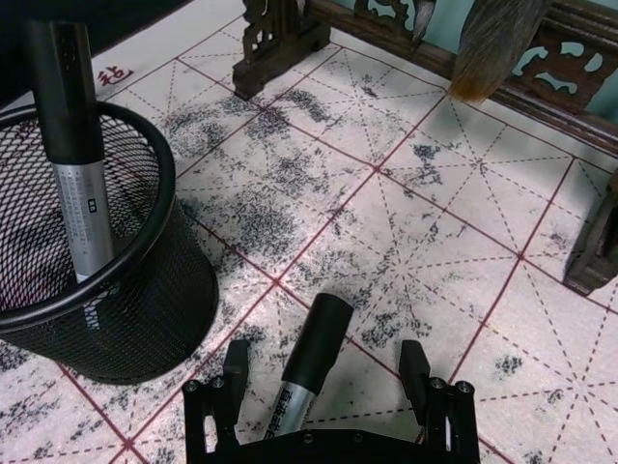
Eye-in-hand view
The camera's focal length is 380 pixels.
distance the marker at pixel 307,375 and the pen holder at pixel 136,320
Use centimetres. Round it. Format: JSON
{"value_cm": 8}

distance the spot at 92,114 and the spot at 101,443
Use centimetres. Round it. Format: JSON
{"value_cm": 14}

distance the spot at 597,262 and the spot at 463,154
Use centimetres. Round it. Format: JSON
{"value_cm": 10}

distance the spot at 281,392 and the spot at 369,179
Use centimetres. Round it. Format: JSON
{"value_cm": 14}

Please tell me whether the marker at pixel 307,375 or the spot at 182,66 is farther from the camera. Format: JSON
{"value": "spot at 182,66"}

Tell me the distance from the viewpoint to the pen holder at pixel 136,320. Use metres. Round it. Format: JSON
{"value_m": 0.14}

